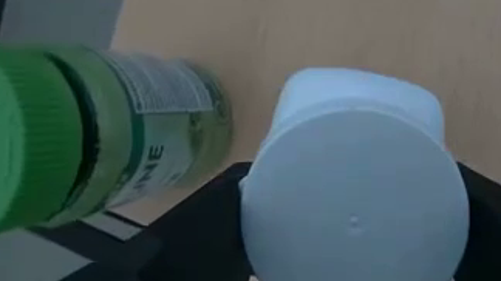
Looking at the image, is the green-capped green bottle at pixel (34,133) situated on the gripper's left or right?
left
